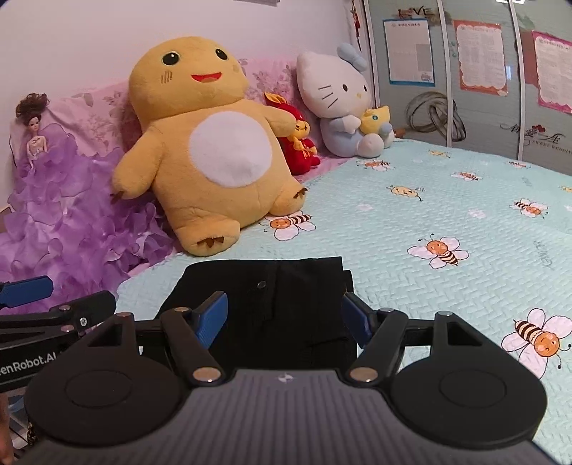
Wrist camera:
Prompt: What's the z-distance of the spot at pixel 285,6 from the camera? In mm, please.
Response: Roughly 1098 millimeters.

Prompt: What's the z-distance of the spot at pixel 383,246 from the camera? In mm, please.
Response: Roughly 565 millimeters.

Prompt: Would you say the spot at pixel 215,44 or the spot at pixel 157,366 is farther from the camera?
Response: The spot at pixel 215,44.

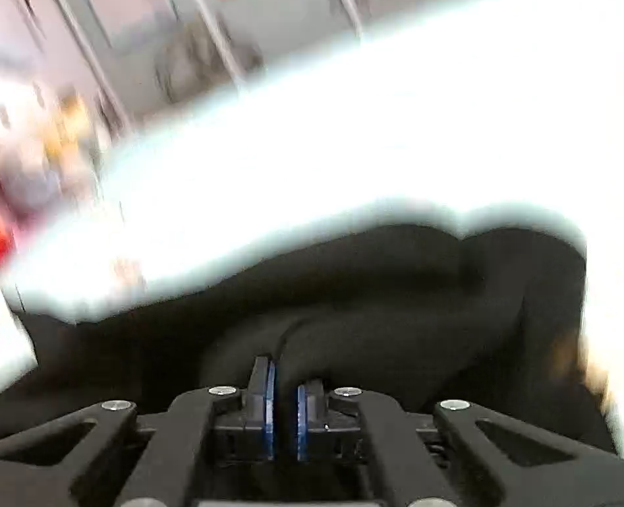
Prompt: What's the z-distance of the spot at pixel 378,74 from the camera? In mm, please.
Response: Roughly 1007 millimeters.

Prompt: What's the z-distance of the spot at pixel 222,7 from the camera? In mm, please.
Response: Roughly 2193 millimeters.

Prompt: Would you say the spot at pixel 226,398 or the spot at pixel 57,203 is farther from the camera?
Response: The spot at pixel 57,203.

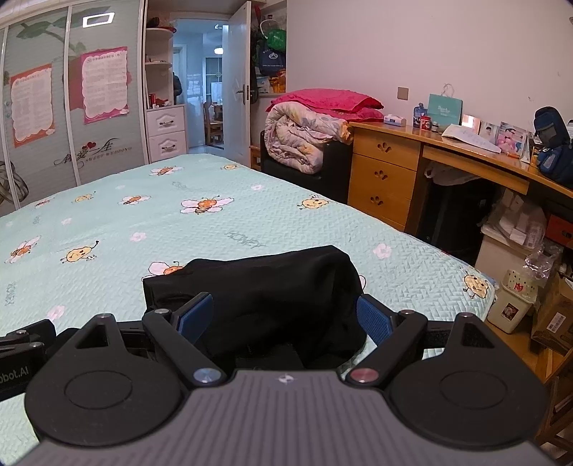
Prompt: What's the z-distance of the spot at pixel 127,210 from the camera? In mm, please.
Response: Roughly 802 millimeters.

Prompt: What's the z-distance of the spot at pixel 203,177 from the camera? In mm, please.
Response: Roughly 1081 millimeters.

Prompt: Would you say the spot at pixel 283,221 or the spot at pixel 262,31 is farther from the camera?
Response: The spot at pixel 262,31.

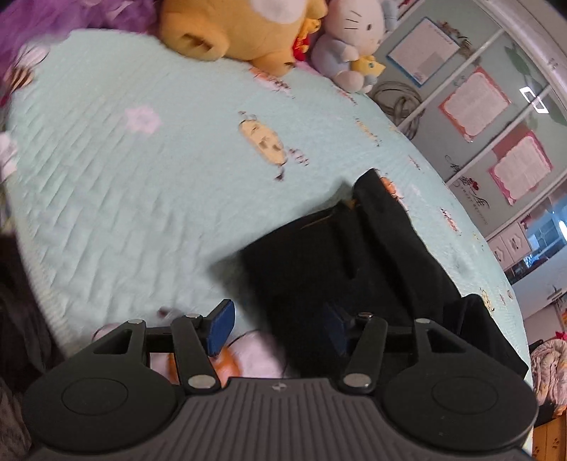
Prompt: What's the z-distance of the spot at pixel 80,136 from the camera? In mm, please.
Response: Roughly 183 millimeters.

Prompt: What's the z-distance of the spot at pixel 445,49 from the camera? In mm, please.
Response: Roughly 1434 millimeters.

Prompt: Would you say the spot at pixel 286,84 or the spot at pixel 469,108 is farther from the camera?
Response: The spot at pixel 469,108.

